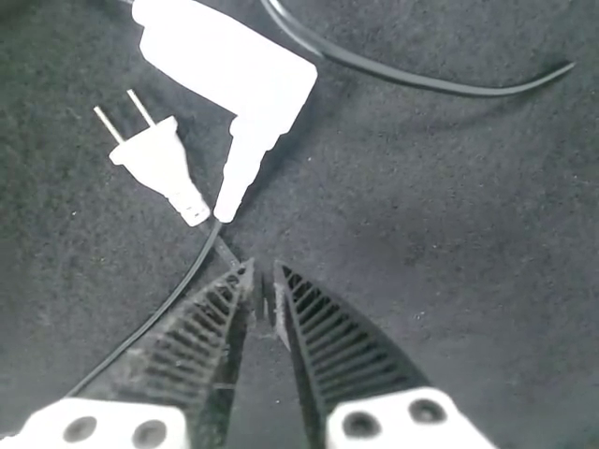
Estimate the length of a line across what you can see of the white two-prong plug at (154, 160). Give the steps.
Actual span ≈ 2.2 cm
Endpoints: (128, 170), (184, 149)
Apparent span = √((184 − 128)² + (170 − 149)²) = 60 px
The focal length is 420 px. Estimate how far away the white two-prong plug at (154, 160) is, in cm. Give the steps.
Depth = focal length × actual span / apparent span = 420 × 2.2 / 60 = 15.4 cm
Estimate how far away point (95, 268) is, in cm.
17.1
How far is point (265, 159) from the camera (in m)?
0.16
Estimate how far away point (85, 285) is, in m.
0.17
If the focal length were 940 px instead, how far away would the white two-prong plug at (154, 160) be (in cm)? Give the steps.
Depth = focal length × actual span / apparent span = 940 × 2.2 / 60 = 34.5 cm
